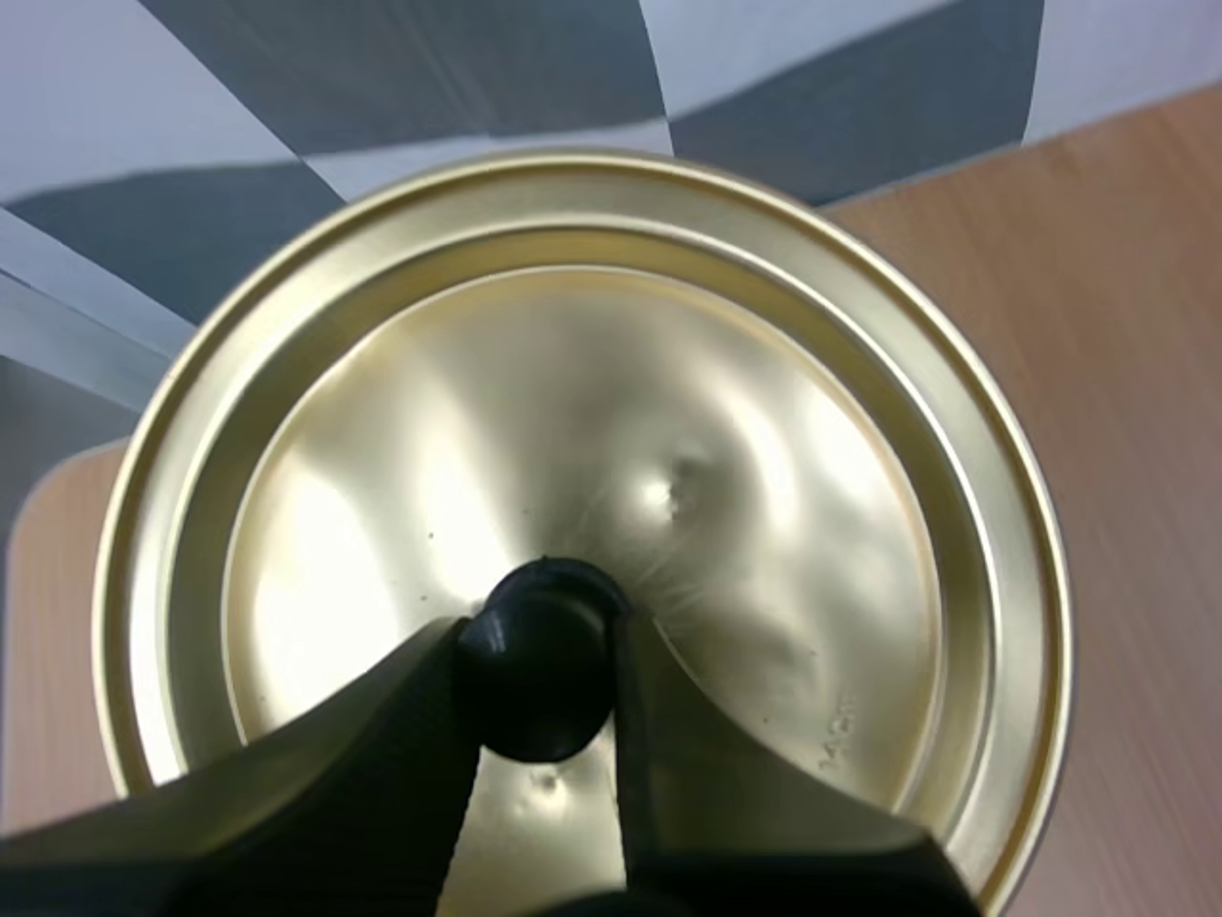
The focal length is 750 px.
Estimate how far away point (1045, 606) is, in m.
0.137
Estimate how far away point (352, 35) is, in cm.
26.2
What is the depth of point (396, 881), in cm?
8.9
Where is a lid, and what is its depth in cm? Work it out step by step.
Location: (625, 363)
Opposite edges: (136, 438), (1062, 567)
Size in the image = √((1062 − 136)² + (567 − 438)²) = 935 px
Physical size ≈ 18.2 cm
Depth = focal length × physical size ÷ size in the image = 750 × 18.2 ÷ 935 = 14.6 cm
